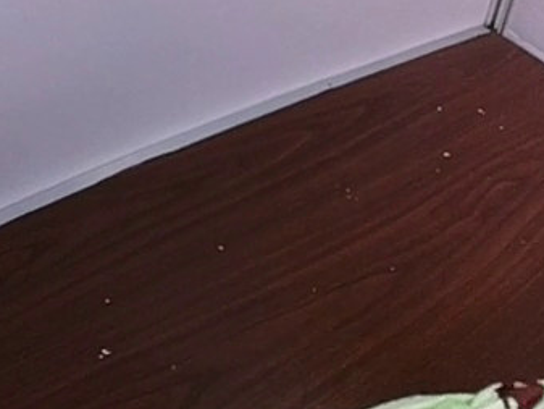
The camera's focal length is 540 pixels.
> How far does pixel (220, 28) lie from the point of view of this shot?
53.3 cm
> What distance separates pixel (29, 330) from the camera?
40.7 cm
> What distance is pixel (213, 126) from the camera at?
59.4 cm
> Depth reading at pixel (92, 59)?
46.4 cm
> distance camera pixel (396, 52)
73.2 cm
